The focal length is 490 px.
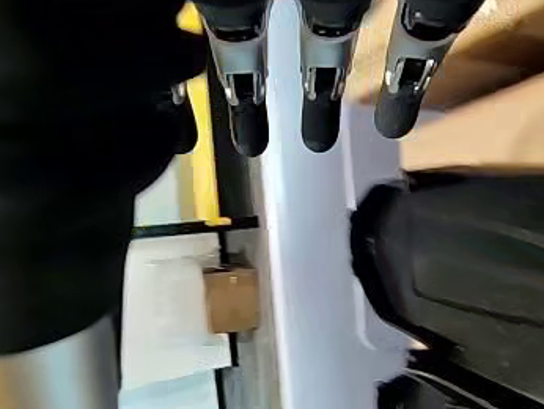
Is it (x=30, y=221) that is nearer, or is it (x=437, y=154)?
(x=30, y=221)

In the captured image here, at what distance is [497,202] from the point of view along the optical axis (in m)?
0.287

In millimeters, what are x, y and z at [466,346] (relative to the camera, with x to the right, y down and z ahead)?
(127, 93, 316)

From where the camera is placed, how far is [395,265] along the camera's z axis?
0.370m

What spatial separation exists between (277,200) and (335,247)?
0.064m

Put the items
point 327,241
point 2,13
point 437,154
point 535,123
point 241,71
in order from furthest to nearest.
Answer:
point 327,241 → point 437,154 → point 535,123 → point 241,71 → point 2,13

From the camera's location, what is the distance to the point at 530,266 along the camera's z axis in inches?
10.62

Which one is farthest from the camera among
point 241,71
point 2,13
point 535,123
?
point 535,123

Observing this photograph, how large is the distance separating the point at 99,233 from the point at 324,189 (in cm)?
34.9

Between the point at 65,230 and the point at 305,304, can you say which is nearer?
the point at 65,230

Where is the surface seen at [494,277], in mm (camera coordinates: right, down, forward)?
(135, 44, 293)

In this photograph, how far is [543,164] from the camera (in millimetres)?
266

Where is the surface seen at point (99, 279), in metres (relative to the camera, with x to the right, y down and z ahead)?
(-0.023, 0.010, 0.068)

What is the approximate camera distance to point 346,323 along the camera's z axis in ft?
1.372

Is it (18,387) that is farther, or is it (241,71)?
(241,71)

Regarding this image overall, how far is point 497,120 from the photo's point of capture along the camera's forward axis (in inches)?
11.62

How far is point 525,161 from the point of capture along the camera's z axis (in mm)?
276

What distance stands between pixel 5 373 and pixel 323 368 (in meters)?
0.381

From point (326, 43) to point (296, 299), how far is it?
0.972 ft

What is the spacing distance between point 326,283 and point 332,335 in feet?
0.151

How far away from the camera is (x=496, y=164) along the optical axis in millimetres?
295

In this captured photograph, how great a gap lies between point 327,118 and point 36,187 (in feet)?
0.430

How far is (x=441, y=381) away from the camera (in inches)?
12.96
